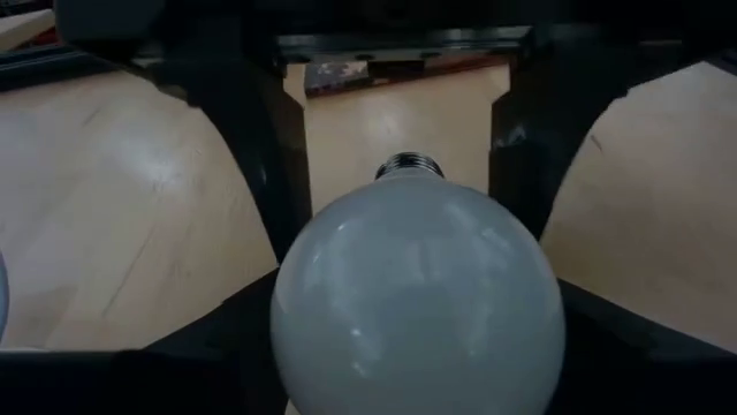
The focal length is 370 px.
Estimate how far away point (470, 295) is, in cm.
6.3
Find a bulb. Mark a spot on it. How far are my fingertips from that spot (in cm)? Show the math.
Where the fingertips would meet: pixel (406, 276), depth ≈ 11.0 cm
Bulb: pixel (418, 330), depth ≈ 6.2 cm
Forward = object depth − fingertip depth = 6.2 − 11.0 = -4.8 cm
Right of the fingertips ≈ -0.2 cm
Down from the fingertips ≈ 0.1 cm
Total distance = √(forward² + right² + down²) = √((-4.8)² + (-0.2)² + 0.1²) = 4.8 cm
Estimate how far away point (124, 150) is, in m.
0.273
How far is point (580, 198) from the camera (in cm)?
16.0
